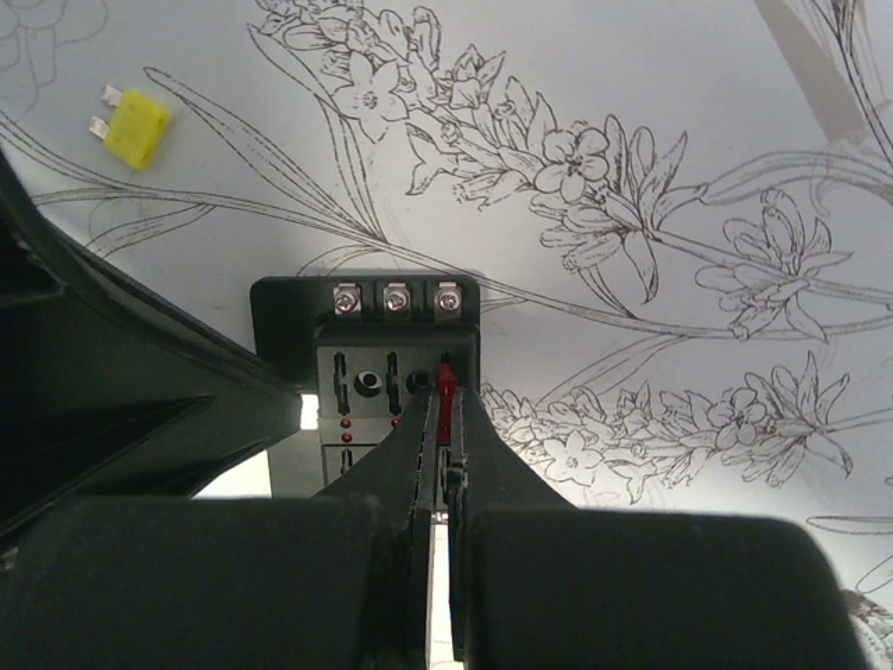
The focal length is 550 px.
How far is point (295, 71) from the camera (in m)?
0.15
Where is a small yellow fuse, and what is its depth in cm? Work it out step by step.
Location: (131, 136)
Edge pixels: (113, 153), (143, 93)
Span in the image = √((143 - 113)² + (153 - 93)²) = 67 px
Actual span ≈ 2.0 cm
Distance from the camera = focal length · actual span / span in the image = 550 · 2.0 / 67 = 16.4 cm
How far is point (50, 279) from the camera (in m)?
0.08
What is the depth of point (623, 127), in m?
0.16
